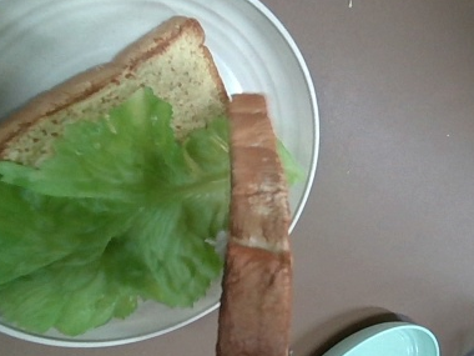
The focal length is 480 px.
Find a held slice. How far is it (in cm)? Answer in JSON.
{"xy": [255, 295], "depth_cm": 12.0}
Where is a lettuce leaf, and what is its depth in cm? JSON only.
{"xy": [99, 215], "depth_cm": 21.4}
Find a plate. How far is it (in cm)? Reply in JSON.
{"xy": [273, 69], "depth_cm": 26.6}
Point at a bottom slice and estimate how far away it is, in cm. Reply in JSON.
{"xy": [117, 101], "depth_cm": 21.4}
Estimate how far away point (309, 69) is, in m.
0.296
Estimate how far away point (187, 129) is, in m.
0.242
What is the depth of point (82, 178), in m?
0.205
